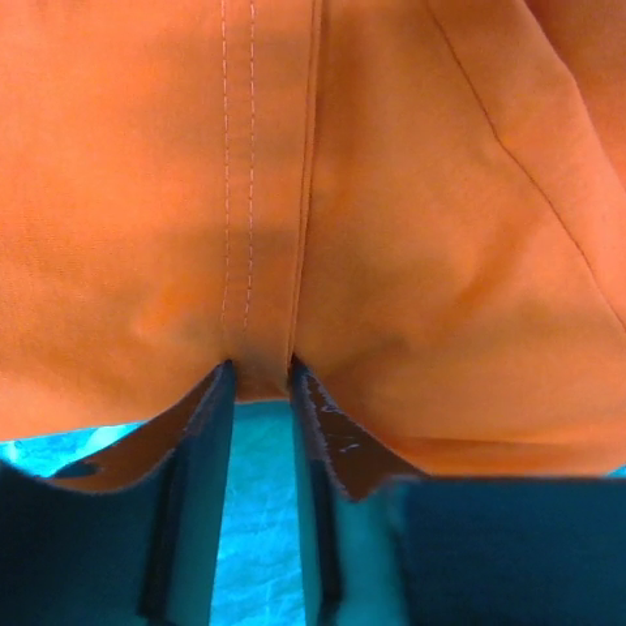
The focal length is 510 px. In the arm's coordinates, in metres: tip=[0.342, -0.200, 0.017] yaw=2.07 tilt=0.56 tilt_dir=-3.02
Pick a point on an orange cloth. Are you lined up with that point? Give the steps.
Orange cloth: at (433, 198)
Spot straight below the gripper: (262, 377)
Error right in the picture ≈ 0.042 m
Error up in the picture ≈ 0.052 m
Picture right, in the arm's axes = (cos(yaw), sin(yaw)) = (cos(2.07), sin(2.07)) = (-0.479, 0.878)
Picture up, in the arm's axes = (-sin(yaw), cos(yaw)) = (-0.878, -0.479)
Move = error right × picture right + error up × picture up = 0.042 × (-0.479, 0.878) + 0.052 × (-0.878, -0.479) = (-0.066, 0.012) m
New position = tip + move = (0.342, -0.200) + (-0.066, 0.012) = (0.276, -0.188) m
Length of the move = √((-0.066)² + 0.012²) = 0.067 m
Lined up (within 0.02 m)? 0.067 ≥ 0.02, so no
